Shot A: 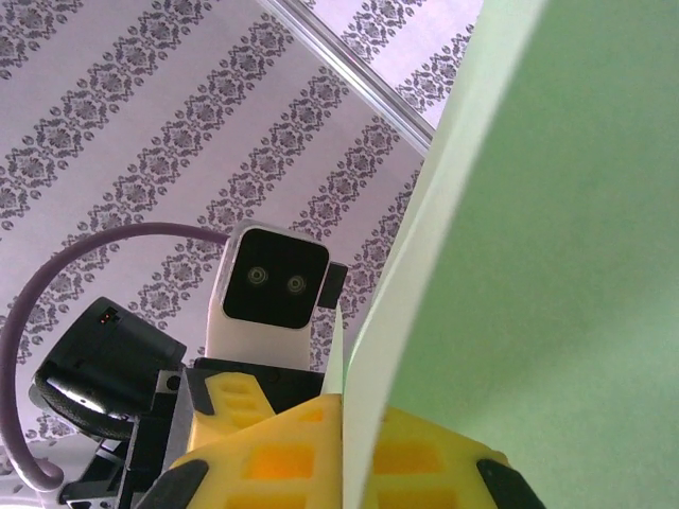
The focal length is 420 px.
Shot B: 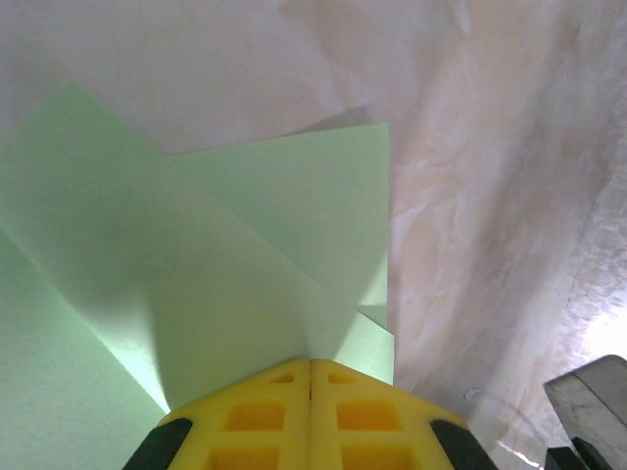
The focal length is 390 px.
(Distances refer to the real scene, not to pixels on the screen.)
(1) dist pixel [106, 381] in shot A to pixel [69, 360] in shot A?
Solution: 2.1 cm.
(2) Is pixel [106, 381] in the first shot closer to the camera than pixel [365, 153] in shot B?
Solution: No.
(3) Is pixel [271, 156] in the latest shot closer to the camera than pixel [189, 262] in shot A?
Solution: Yes.
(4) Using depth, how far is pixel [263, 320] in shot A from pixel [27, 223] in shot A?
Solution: 62.6 cm.
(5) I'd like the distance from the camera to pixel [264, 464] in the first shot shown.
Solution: 6.8 cm.
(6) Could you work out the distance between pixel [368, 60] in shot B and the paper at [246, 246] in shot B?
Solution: 5.0 cm.
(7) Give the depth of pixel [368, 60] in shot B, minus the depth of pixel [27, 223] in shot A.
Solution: -54.6 cm.
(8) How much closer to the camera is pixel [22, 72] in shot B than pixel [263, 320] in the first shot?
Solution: 14.7 cm.
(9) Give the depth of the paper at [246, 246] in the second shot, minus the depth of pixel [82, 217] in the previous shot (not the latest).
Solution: -58.1 cm.
